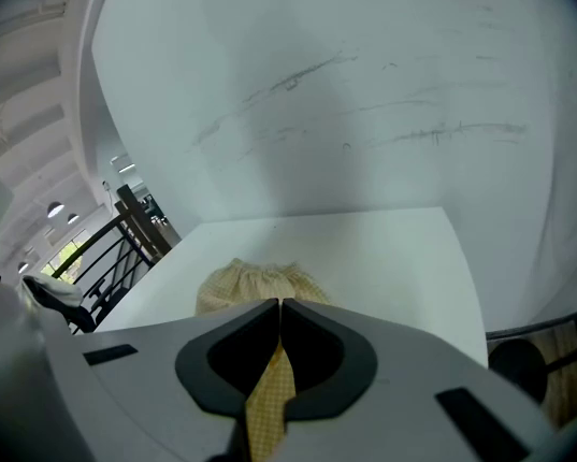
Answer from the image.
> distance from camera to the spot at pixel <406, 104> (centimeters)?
About 18.1 centimeters
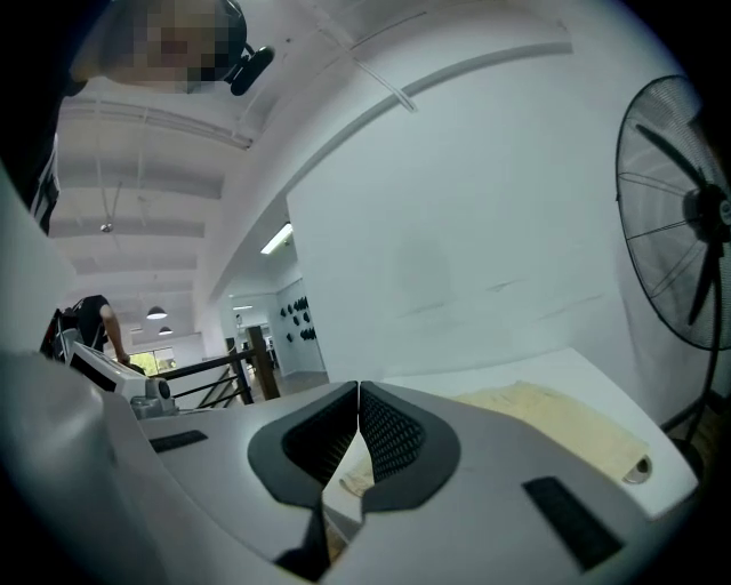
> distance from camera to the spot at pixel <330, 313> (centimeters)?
About 97.5 centimeters
